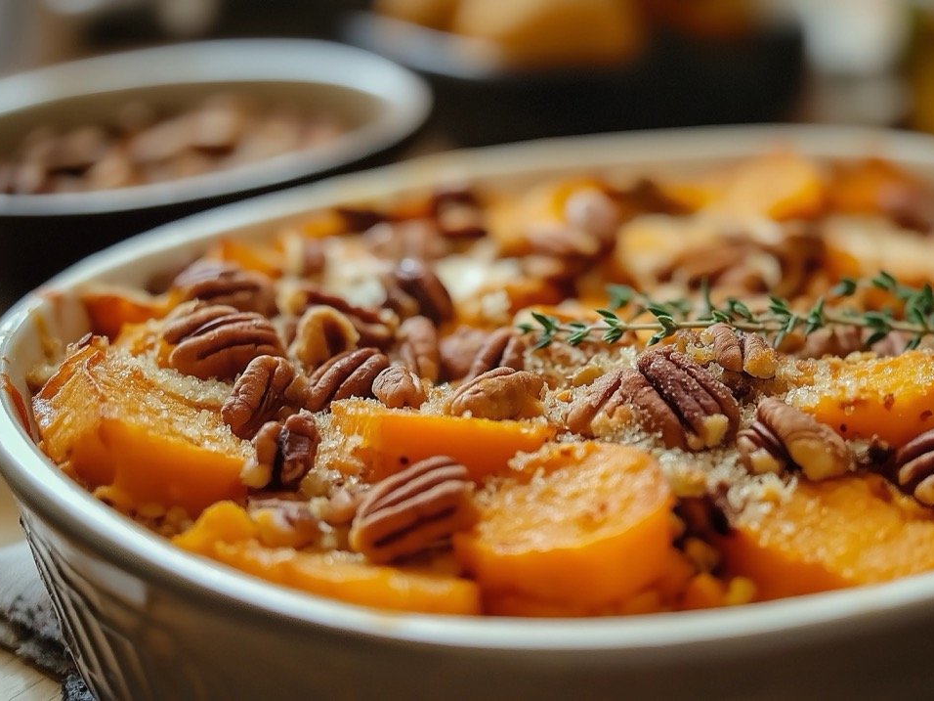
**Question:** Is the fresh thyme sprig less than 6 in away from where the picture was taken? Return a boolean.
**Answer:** false

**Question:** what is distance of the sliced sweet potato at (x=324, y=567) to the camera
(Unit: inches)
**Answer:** I'd estimate 11.4 in.

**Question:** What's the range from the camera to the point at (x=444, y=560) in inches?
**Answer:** 11.6 in or so.

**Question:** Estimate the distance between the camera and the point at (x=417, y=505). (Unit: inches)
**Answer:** Roughly 11.5 in.

